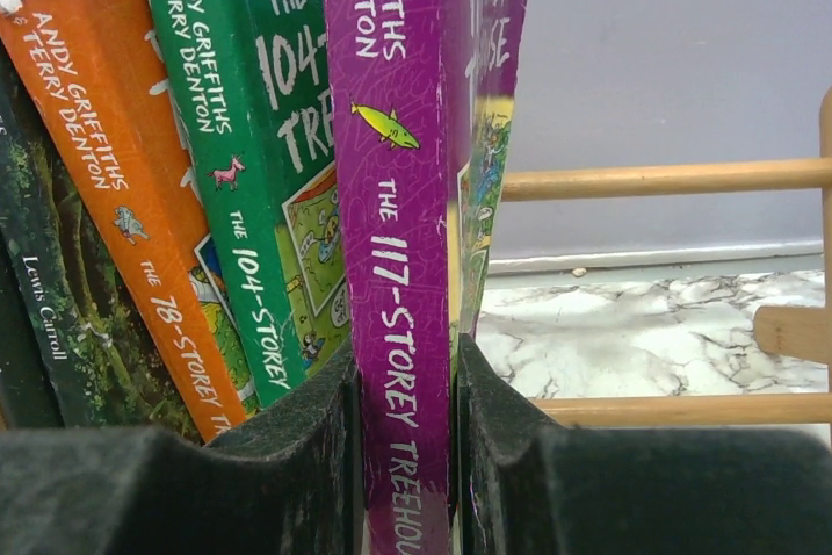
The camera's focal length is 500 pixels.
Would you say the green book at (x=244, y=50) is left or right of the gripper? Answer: I'd say left.
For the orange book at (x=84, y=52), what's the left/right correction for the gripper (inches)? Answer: It comes to 2.7 in to the left.
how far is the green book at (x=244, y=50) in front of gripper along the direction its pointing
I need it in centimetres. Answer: 3.3 cm from the fingertips.
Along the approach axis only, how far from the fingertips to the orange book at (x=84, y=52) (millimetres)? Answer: 24 mm more.
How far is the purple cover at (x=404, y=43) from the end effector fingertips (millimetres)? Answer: The fingertips are 87 mm from the purple cover at (x=404, y=43).
